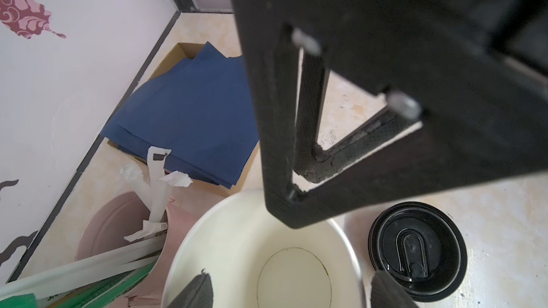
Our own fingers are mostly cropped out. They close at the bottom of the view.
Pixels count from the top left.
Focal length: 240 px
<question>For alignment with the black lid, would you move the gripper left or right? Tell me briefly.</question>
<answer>My answer: right.</answer>
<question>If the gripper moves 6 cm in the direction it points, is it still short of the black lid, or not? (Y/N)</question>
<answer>Y</answer>
